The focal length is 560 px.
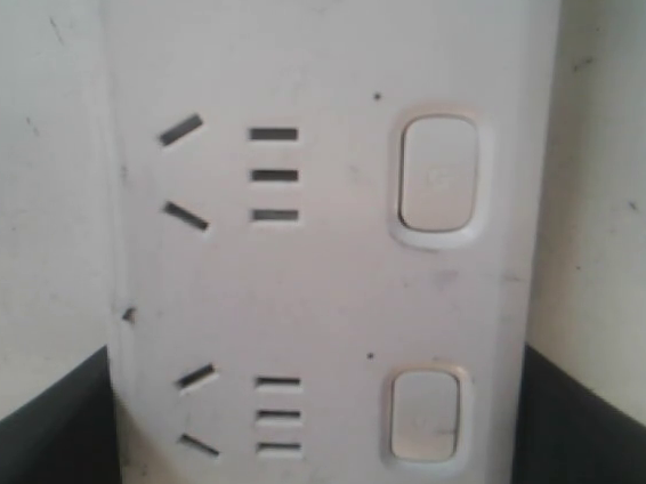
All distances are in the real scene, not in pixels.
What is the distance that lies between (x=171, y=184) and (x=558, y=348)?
0.082 meters

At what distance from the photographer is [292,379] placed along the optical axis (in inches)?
3.60

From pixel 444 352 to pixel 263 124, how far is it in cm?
4.4

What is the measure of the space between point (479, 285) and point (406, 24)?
1.56 inches

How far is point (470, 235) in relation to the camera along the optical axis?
83mm

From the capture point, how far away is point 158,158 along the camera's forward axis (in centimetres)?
8.4

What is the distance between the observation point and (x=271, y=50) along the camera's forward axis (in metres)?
0.079

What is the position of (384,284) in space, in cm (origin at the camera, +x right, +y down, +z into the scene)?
(0.9, 0.6, 8.6)

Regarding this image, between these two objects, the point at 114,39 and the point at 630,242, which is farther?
the point at 630,242

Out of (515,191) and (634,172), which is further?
(634,172)

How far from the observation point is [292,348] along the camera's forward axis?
9.0cm

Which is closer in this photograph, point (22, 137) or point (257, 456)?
point (257, 456)

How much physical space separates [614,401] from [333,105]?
0.277ft

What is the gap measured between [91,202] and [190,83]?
0.045 meters

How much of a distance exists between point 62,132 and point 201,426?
2.46 inches

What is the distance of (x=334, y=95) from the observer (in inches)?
3.18

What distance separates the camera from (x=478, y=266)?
8.4cm

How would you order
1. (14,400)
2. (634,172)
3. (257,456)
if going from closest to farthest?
(257,456) → (634,172) → (14,400)

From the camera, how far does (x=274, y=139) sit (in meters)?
0.082

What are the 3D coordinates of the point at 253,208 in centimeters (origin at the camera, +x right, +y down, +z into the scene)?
(-1.1, -0.5, 8.5)

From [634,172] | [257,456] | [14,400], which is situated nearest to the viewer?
[257,456]

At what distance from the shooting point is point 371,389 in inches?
3.59

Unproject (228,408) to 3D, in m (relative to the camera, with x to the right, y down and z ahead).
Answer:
(-0.016, 0.028, 0.094)
